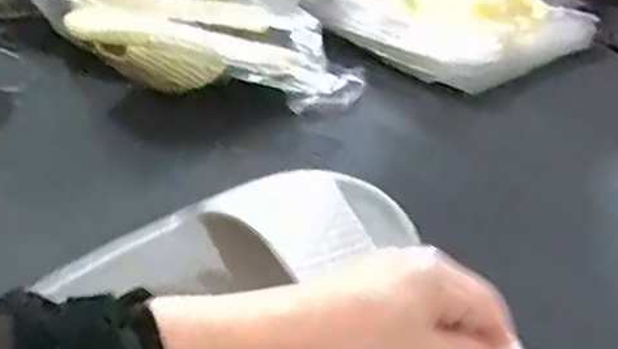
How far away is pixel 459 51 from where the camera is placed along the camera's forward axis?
88.5 centimetres

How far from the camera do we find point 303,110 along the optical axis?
0.798 m

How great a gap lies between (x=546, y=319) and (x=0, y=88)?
0.570 m

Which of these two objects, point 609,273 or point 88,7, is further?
point 88,7

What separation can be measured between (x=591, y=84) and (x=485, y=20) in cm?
15.0

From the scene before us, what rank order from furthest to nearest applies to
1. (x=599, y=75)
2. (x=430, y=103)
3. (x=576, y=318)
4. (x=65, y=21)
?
(x=599, y=75) → (x=430, y=103) → (x=65, y=21) → (x=576, y=318)

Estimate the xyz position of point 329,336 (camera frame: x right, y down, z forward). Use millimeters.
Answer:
(8, 66, 308)

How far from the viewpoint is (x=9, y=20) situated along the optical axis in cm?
91.3

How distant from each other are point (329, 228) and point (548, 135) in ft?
1.460

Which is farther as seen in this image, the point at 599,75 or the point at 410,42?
the point at 599,75

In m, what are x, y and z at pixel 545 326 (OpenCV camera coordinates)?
(0.202, 0.130, 0.656)

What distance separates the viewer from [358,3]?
920 millimetres

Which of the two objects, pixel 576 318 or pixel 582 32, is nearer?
pixel 576 318

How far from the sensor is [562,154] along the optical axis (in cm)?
81.4

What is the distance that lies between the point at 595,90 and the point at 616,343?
0.390m

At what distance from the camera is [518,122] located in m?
0.857

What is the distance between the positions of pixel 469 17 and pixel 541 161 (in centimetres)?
24.8

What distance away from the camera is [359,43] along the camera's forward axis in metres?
0.855

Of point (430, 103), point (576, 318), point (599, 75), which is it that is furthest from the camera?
point (599, 75)

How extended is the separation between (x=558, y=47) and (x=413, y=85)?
0.249 m

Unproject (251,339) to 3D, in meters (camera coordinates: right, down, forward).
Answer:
(-0.023, 0.065, 0.294)

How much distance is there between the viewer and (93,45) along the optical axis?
0.744m

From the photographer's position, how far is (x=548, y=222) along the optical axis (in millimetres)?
717
